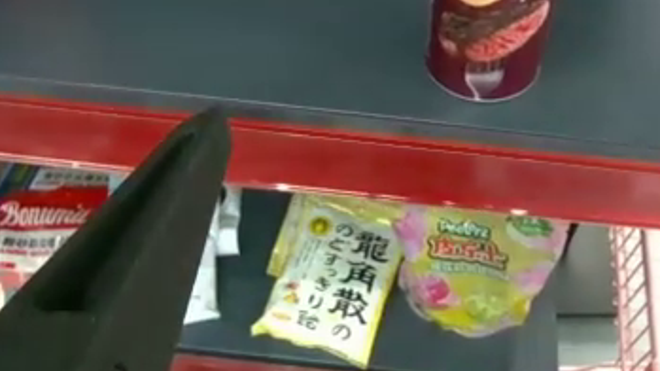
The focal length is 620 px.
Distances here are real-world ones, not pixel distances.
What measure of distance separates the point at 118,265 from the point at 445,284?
58.3 centimetres

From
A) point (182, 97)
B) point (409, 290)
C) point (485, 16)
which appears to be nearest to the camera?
point (485, 16)

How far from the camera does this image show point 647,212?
32.2 centimetres

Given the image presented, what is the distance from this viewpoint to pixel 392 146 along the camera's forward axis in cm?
32.8

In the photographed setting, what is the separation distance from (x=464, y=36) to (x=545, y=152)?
2.99 inches

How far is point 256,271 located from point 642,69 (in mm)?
520

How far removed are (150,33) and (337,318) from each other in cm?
40.9

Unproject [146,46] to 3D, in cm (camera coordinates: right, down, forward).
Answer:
(-10.5, -8.1, 37.7)

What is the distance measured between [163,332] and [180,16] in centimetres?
32.8

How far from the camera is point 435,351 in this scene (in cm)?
68.7

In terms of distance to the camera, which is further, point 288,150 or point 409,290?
point 409,290

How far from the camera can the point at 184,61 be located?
1.203 ft

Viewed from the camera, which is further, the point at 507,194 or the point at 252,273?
the point at 252,273

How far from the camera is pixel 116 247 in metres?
0.091

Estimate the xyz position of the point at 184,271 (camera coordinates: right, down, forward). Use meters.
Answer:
(-0.023, 0.014, 0.105)

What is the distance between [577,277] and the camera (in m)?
1.215

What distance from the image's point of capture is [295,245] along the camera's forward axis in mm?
741

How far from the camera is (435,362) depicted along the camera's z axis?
682 mm

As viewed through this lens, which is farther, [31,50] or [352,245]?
[352,245]

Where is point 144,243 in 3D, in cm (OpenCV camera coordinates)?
(-2.5, 0.8, 9.1)

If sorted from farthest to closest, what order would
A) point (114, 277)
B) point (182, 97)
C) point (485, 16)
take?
point (182, 97) > point (485, 16) > point (114, 277)

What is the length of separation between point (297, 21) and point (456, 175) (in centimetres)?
13.9

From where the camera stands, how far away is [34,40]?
15.24 inches
